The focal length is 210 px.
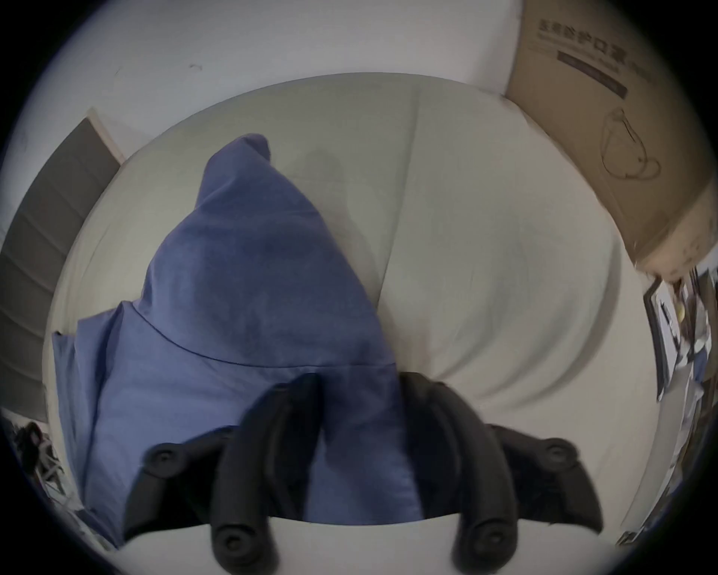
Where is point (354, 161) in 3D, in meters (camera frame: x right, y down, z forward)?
(-0.003, -0.114, 0.170)

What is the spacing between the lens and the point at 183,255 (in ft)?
0.377

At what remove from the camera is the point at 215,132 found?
0.827 feet

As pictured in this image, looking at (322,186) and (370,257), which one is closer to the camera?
(370,257)

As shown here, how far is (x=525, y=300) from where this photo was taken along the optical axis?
113mm

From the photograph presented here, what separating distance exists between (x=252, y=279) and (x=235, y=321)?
27mm

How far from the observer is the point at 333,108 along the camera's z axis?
23.4cm

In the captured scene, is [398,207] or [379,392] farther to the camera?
[398,207]

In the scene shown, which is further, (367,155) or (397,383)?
(367,155)

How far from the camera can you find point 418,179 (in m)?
0.157

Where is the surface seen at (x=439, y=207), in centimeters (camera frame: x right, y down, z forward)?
(6.0, -6.0, 14.4)

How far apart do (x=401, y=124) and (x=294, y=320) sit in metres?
0.247

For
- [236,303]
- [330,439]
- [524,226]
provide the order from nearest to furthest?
[330,439] < [236,303] < [524,226]

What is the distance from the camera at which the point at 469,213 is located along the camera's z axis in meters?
0.142

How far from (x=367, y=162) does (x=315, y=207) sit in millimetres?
69

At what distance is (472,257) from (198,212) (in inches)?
7.56

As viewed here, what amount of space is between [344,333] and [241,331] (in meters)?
0.062

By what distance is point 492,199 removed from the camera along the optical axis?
0.488 ft

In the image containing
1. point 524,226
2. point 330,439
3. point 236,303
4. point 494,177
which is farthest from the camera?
point 494,177

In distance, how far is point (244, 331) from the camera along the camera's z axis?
11.3cm

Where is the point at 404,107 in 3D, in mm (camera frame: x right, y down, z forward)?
(66, -258, 229)

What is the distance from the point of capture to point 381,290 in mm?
120

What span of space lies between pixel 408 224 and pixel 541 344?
121 millimetres
